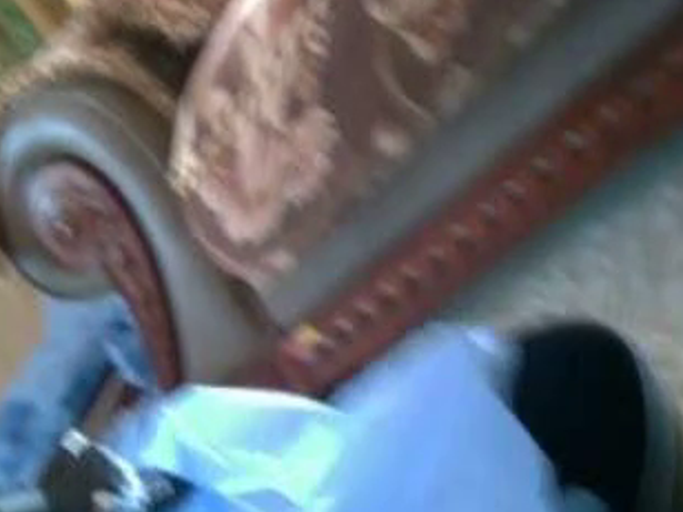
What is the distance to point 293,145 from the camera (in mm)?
850

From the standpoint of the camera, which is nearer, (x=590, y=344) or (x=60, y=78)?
(x=590, y=344)

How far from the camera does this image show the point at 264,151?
2.830 feet

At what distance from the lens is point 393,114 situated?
81.3 cm

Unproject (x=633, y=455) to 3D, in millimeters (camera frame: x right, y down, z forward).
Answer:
(178, 93, 450)

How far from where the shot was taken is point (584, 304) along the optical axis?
909mm

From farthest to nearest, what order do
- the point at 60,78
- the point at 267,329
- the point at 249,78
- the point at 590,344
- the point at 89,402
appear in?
the point at 89,402 → the point at 267,329 → the point at 60,78 → the point at 249,78 → the point at 590,344

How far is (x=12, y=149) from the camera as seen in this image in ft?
3.331

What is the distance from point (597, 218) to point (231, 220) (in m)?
0.485

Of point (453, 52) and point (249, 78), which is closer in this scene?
point (453, 52)

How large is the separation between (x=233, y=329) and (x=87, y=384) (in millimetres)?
727

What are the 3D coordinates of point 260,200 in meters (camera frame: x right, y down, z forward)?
(-0.099, -0.049, 0.881)

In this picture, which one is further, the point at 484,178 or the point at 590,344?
the point at 484,178

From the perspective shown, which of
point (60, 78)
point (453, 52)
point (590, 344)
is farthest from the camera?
point (60, 78)

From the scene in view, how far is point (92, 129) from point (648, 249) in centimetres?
72.0

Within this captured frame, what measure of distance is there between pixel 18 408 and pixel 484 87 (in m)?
1.220

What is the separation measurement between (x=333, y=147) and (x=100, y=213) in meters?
0.384

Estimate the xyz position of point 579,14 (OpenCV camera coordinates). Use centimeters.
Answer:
(25.7, -19.5, 83.1)

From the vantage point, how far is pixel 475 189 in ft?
3.039

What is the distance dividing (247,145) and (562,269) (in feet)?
1.424

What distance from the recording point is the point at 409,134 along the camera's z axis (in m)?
0.826

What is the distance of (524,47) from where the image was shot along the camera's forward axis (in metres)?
0.851

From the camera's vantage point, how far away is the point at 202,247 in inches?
40.09
